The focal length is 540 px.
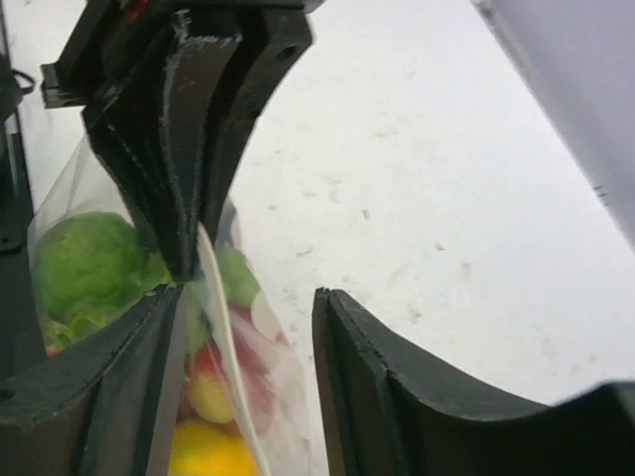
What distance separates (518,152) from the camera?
0.757 metres

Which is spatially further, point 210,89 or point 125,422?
point 210,89

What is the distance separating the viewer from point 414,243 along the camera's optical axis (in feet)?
2.043

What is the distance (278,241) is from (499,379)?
0.270m

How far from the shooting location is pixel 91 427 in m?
0.069

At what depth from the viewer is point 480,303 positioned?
2.009ft

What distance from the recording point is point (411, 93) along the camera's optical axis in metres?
0.745

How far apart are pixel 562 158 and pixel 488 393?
0.777m

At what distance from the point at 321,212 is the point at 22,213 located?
1.008 ft

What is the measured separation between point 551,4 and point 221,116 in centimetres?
78.6

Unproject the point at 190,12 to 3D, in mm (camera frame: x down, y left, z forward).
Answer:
(-69, 39, 159)

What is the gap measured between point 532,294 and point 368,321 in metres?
0.581

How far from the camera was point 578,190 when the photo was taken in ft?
2.481

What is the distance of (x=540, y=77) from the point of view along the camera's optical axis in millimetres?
857

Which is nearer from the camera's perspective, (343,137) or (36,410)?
(36,410)

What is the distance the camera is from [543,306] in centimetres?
64.1

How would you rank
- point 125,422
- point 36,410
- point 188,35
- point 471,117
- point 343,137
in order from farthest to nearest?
1. point 471,117
2. point 343,137
3. point 188,35
4. point 125,422
5. point 36,410

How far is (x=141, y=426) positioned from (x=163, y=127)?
0.118m

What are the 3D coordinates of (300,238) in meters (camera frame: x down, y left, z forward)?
(0.000, 0.020, 0.576)

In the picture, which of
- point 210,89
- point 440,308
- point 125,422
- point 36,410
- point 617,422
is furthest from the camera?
point 440,308

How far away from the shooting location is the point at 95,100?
0.685 feet

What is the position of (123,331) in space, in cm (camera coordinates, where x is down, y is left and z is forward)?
(1.8, 3.8, 10.1)

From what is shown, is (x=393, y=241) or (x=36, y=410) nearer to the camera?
(x=36, y=410)
